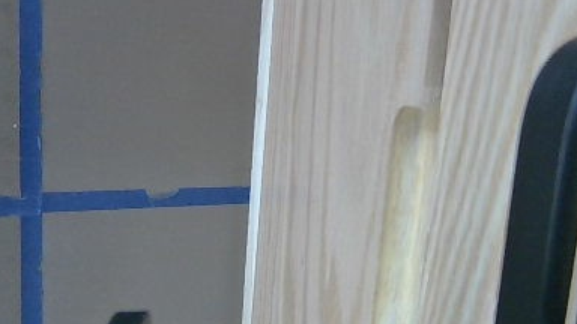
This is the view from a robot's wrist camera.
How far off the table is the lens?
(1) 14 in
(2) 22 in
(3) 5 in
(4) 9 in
1

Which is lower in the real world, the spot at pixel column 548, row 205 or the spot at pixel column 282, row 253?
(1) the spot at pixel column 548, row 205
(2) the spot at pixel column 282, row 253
2

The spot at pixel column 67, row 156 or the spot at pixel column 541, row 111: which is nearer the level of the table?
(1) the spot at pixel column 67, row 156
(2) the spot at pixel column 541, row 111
1

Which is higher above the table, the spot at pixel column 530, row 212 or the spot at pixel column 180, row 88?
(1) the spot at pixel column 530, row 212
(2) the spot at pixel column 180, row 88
1

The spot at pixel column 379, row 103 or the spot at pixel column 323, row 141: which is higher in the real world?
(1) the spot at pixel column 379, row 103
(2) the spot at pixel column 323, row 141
1

